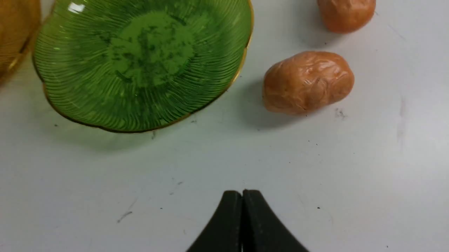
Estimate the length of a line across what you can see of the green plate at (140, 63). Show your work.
Real size: about 22.9 cm
Opposite edges: (33, 66), (242, 66)
Apparent size = 242 - 33 = 209 px
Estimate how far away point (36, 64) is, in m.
0.35
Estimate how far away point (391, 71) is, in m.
0.37
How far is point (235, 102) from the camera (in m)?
0.37
